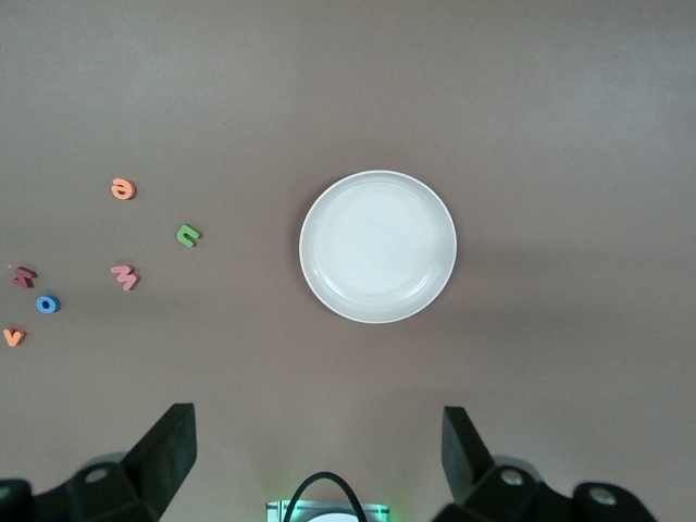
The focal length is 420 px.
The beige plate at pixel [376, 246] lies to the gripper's right.
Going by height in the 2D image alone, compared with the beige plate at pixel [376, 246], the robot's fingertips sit lower.
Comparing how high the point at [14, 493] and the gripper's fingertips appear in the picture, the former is lower.
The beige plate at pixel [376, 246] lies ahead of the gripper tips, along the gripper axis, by 39 cm.
